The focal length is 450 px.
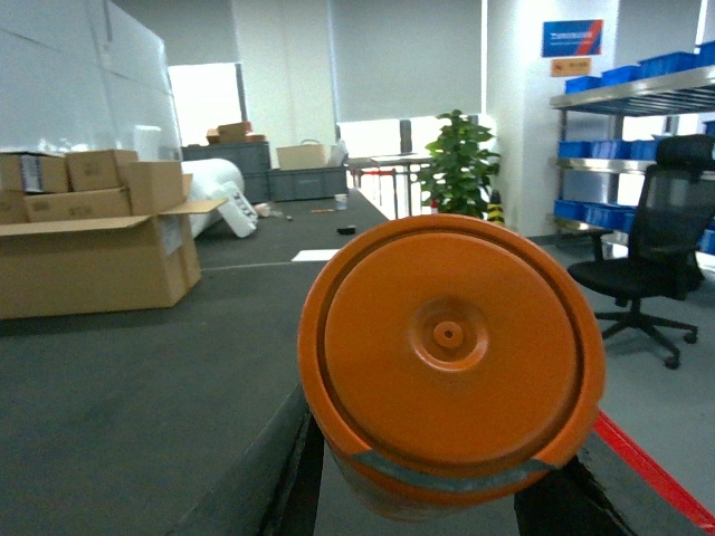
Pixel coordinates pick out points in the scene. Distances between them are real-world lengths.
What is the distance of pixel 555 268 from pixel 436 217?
0.020m

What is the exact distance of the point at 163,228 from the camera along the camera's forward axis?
116.6 cm

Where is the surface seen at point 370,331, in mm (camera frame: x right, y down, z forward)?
(1, 8, 66)

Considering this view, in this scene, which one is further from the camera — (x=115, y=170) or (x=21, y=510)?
(x=115, y=170)

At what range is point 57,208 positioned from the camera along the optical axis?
3.723 feet

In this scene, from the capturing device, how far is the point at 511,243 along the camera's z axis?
70 millimetres

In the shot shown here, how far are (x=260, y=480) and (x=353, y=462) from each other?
0.049 feet

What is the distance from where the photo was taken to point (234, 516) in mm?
62

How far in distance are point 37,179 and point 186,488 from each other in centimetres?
97.7

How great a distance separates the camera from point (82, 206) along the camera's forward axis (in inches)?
44.70

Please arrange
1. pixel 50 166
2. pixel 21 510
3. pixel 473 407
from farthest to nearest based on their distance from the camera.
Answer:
pixel 50 166 > pixel 21 510 > pixel 473 407

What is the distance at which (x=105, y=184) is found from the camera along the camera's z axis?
1149 millimetres

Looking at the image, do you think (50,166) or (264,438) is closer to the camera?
(264,438)

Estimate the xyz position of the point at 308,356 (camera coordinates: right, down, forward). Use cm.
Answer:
(-0.9, 1.2, 6.8)

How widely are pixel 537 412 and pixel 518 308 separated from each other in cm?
1.5

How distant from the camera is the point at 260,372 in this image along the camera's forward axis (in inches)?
32.88

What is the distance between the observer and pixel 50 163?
112.6 cm

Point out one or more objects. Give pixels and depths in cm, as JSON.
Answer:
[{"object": "orange cap", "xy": [450, 363], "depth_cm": 6.6}]
